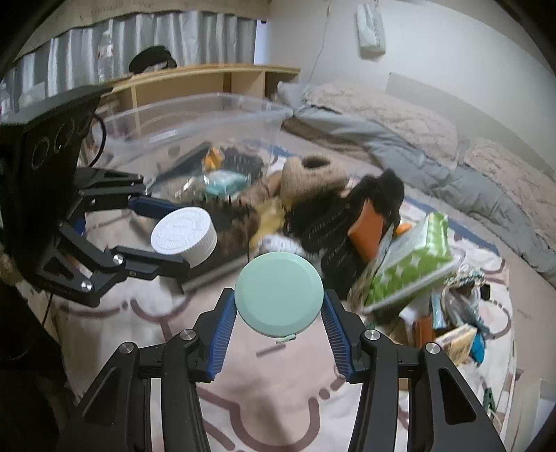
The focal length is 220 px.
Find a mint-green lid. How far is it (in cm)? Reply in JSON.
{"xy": [279, 299], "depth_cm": 10.7}
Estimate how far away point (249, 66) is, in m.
0.78
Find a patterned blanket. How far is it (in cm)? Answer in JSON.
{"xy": [278, 400], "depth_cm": 17.9}
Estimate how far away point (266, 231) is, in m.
0.36
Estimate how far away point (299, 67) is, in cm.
103.9
